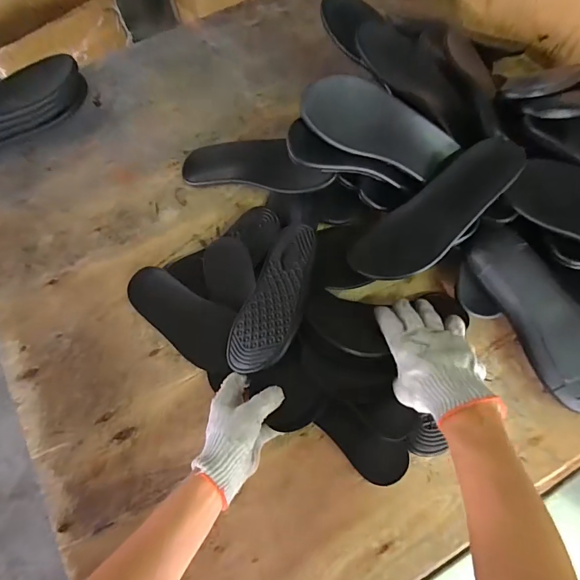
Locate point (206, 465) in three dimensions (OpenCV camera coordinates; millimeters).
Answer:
(-85, 178, 373)

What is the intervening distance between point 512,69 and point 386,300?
54.2 cm

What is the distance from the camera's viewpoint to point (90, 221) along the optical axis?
60.2 cm

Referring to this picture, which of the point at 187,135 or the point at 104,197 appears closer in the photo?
the point at 104,197

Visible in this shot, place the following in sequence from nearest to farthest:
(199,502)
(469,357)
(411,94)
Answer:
1. (199,502)
2. (469,357)
3. (411,94)

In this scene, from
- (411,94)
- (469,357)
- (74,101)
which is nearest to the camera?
(469,357)

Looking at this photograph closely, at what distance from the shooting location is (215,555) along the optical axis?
1.412ft

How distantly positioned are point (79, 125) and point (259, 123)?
1.061ft

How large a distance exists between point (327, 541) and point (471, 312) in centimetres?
34.6

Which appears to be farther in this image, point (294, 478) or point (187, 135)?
point (187, 135)

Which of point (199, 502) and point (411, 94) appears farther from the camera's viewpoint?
point (411, 94)

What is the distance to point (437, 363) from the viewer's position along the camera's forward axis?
409 mm

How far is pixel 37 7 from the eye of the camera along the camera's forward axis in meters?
1.49

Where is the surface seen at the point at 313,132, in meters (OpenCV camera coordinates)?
(0.030, -0.206, 0.507)

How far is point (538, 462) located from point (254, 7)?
0.95 meters

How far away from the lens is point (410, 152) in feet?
1.74

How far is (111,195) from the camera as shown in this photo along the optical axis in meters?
0.60

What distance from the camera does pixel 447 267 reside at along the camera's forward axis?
0.56 metres

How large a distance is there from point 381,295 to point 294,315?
6.61 inches

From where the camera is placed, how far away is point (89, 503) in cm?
44.8

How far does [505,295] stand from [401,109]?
28.2cm

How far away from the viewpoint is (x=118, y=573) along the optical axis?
319 mm

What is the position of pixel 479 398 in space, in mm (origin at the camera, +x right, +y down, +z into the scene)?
(183, 106, 371)
